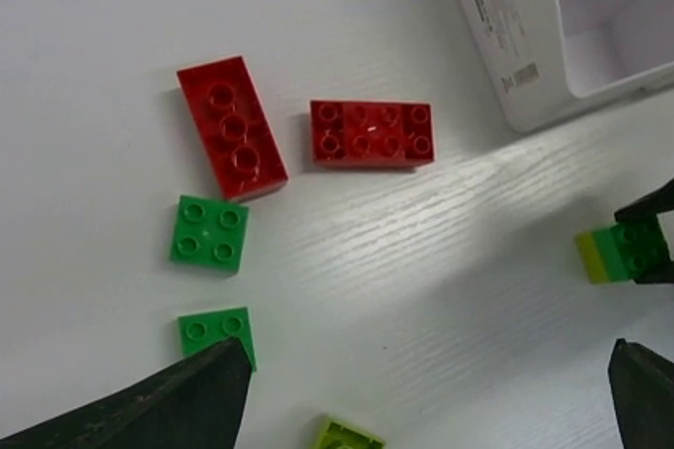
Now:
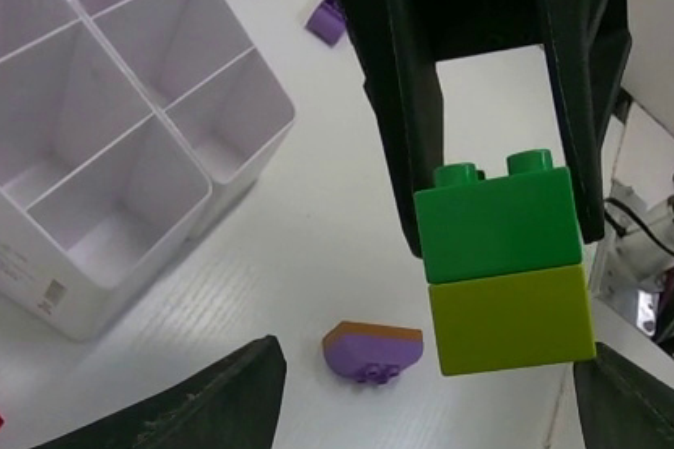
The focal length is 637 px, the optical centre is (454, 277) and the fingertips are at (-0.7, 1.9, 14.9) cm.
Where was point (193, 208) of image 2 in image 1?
out of view
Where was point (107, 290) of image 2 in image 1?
[572, 97]
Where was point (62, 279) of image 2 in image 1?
[541, 66]
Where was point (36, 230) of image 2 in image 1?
[554, 9]
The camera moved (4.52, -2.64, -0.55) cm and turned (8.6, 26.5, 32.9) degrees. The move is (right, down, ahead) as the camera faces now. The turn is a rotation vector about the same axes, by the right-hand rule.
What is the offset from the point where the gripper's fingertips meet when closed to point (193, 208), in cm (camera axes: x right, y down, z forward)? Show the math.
Same point in image 1: out of view, so can't triangulate
Estimated depth ≈ 35.5 cm
Right of the camera ≈ -14.7 cm
Down from the camera ≈ -3.9 cm
Offset = (right, down, depth) − fingertips = (-14.7, -3.9, 35.5) − (-0.7, 1.9, 14.9) = (-14.0, -5.8, 20.6) cm
Between the fingers? no
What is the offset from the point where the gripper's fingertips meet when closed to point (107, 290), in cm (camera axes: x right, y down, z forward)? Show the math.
Same point in image 1: (572, 97)
Lens distortion: small
With the camera's turn undone = (572, 97) rotated by (-8.6, -26.5, -32.9) degrees = (194, 236)
Shift in x = 194 − 107 = 87 px
Pixels from centre = 194 − 454 = -260 px
Depth = (focal length × move right − pixels from centre × move ahead) / shift = (637 × 4.52 − (-260) × (-0.55)) / 87 = (2879.24 − 143) / 87 = 2736.24 / 87 = 31.5 cm
Right of the camera ≈ -17.3 cm
Down from the camera ≈ 0.7 cm
Offset = (right, down, depth) − fingertips = (-17.3, 0.7, 31.5) − (-0.7, 1.9, 14.9) = (-16.6, -1.2, 16.6) cm
Between the fingers? no
